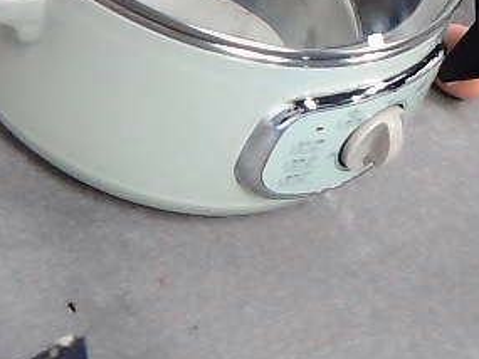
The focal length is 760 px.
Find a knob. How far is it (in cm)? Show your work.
Pixel: (377, 141)
Edge pixels: (339, 158), (402, 127)
Size in the image = √((402 - 339)² + (158 - 127)²) = 70 px
Physical size ≈ 3.3 cm
Distance from the camera = focal length × physical size / size in the image = 760 × 3.3 / 70 = 35.8 cm
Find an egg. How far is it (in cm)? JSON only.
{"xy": [474, 88], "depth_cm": 52.6}
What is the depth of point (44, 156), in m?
0.364
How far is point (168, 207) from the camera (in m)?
0.374
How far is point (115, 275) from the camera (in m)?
0.370
